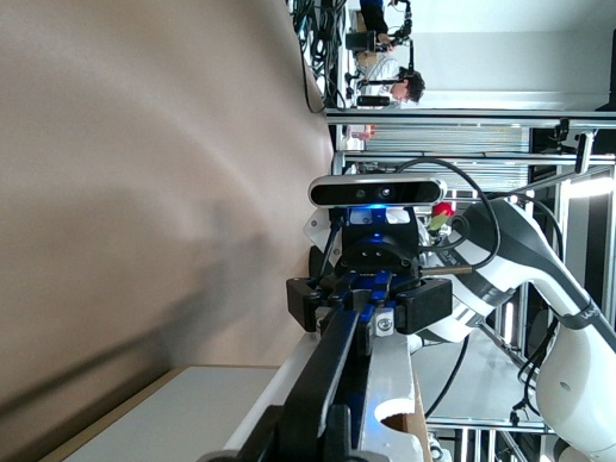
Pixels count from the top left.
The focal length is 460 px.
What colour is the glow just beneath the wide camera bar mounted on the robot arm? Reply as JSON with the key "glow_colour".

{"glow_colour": "blue"}

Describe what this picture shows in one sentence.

A sideways view of a workspace shows a white and grey robot arm with a camera mounted on it, beside a plain tan surface, with metal framing, cables and a person in the background.

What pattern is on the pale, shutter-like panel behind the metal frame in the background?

Fine parallel lines

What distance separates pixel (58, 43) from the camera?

Maybe 26.5cm.

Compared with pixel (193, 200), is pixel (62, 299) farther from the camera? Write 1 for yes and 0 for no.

0

